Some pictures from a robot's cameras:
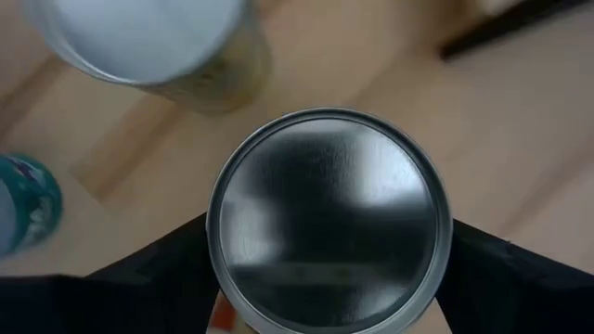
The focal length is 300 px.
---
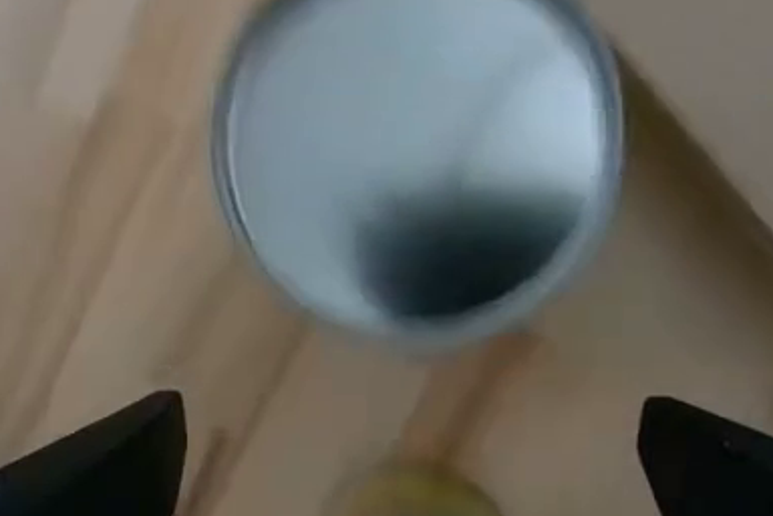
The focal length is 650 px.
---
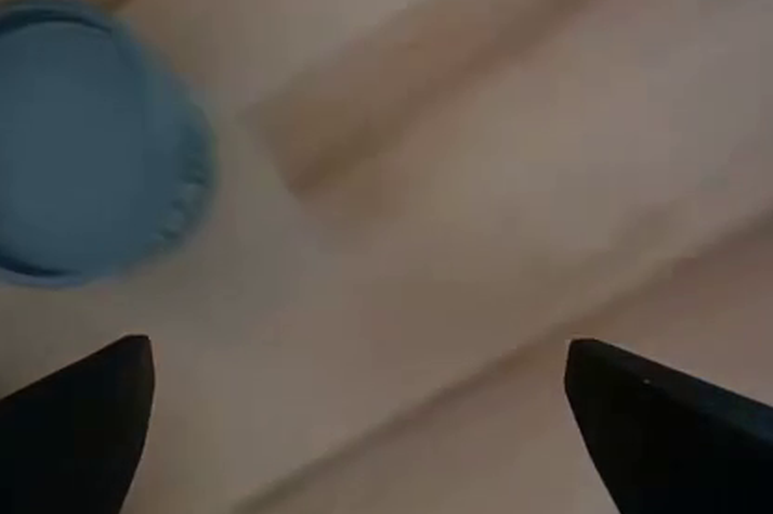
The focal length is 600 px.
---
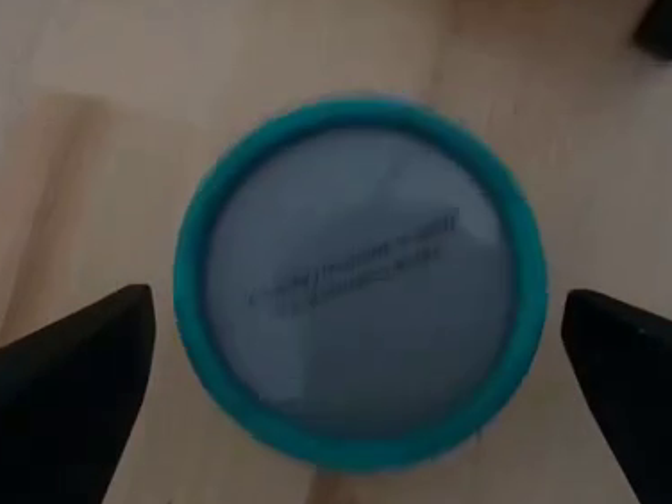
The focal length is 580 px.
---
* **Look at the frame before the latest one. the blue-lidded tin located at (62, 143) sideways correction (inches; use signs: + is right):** -2.7
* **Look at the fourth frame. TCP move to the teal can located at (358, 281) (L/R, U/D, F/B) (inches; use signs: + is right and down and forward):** (-0.1, -0.4, -0.2)
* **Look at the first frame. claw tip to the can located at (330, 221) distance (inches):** 1.4
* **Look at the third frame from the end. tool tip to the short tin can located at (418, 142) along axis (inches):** 0.5
